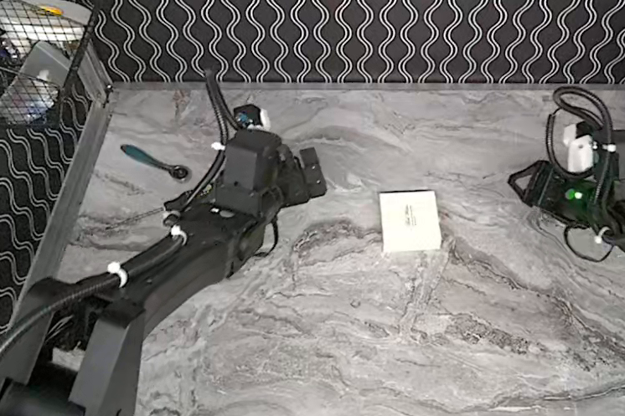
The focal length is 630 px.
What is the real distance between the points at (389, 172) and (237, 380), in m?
0.426
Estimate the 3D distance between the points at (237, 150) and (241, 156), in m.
0.008
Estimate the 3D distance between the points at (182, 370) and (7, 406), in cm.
44.0
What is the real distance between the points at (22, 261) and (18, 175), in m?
0.140
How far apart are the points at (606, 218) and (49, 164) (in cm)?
90.8
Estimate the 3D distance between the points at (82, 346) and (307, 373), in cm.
43.4
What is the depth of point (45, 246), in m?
1.065
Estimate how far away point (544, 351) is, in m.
0.902
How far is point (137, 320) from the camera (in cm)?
46.9
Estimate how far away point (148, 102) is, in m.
1.212
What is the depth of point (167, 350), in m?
0.901
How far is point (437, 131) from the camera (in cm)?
116.5
